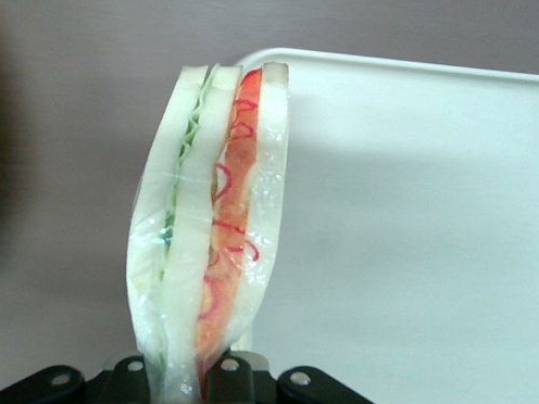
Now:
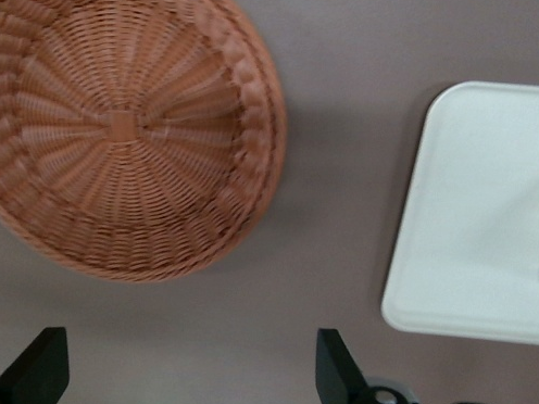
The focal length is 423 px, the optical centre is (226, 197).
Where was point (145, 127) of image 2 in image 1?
out of view
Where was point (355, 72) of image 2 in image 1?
[112, 37]
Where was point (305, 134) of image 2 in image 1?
[52, 131]
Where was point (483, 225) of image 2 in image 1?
[329, 277]
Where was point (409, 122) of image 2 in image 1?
hidden
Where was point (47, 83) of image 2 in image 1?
out of view
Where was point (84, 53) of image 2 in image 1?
out of view
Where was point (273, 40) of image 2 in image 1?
out of view
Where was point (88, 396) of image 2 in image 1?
out of view
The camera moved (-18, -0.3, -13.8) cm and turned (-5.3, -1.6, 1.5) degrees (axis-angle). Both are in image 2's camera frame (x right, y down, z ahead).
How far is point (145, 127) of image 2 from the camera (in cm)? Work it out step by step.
In image 1: out of view, so can't triangulate
Depth ~ 39.8 cm
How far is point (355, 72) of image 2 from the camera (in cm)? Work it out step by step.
In image 1: (112, 37)
Lens distortion: small
Without the rotation = (112, 37) rotated by (5.3, 1.6, -1.5) degrees = (115, -5)
Parallax in x = 115 - 355 = -240 px
Pixels from centre = 115 - 226 = -111 px
Depth = (focal length * move right - pixels from centre * move ahead) / parallax = (423 * (-18) - (-111) * (-13.8)) / (-240) = (-7614 - 1531.8) / (-240) = -9145.8 / (-240) = 38.1 cm
